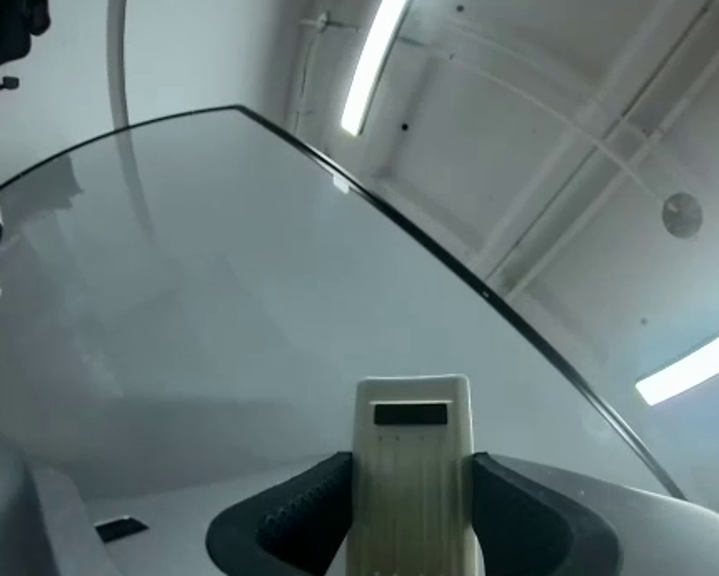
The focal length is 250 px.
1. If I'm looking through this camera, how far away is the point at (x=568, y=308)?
1.65 metres
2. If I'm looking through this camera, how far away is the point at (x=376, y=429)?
0.09 metres
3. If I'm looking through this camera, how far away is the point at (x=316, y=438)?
0.14 metres
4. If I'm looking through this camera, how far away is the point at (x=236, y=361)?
0.16 metres
